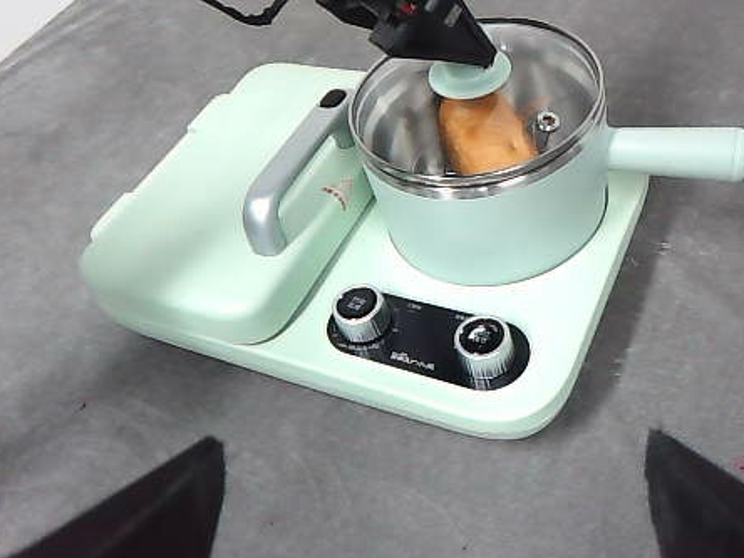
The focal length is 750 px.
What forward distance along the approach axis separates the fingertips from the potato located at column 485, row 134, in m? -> 0.348
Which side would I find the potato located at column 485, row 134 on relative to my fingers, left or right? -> right
